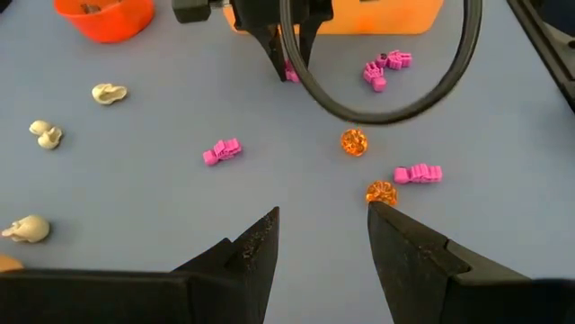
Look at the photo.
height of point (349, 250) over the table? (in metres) 0.000 m
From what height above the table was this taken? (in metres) 0.219 m
